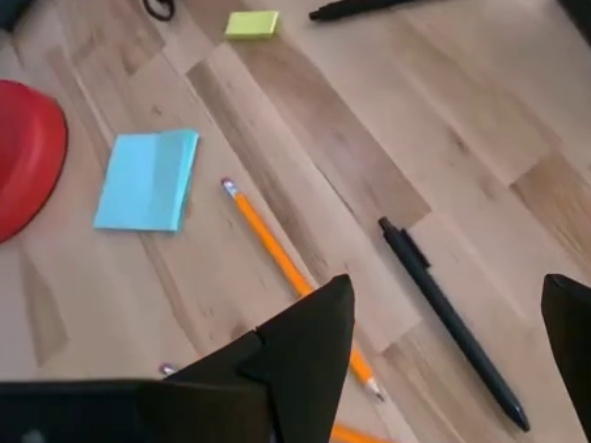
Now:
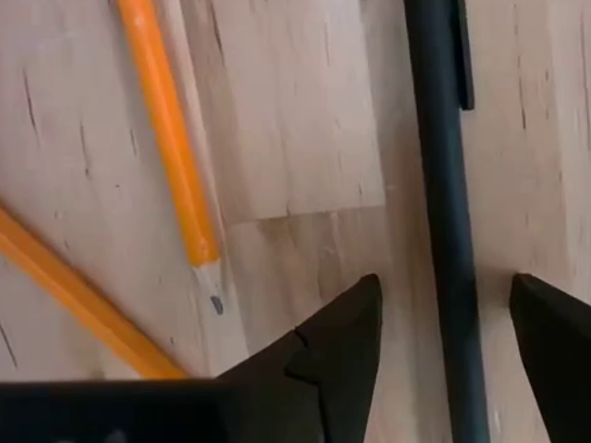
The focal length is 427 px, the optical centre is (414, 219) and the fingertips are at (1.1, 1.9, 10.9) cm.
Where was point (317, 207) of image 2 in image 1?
[399, 335]
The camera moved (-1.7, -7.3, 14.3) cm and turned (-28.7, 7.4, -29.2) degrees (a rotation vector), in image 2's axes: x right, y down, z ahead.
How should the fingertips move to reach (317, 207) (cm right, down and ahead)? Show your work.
Match in image 1: (399, 335)
Lens distortion: small
Corrected for the turn = (399, 335) rotated by (28.7, -7.4, 29.2) degrees = (344, 88)
Parallax in y = 88 − 207 = -119 px
Pixels from centre = 88 − 219 = -131 px
Depth = (focal length × move down − pixels from centre × move ahead) / parallax = (427 × (-7.3) − (-131) × 14.3) / (-119) = (-3117.1 − (-1873.3)) / (-119) = -1243.8 / (-119) = 10.5 cm
Right of the camera = (x − centre x) × depth / focal length = (317 − 414) × 10.5 / 427 = -2.4 cm
Down from the camera = (y − centre y) × depth / focal length = (207 − 219) × 10.5 / 427 = -0.3 cm
Offset = (right, down, depth) − fingertips = (-2.4, -0.3, 10.5) − (1.1, 1.9, 10.9) = (-3.5, -2.2, -0.4) cm
Between the fingers? no
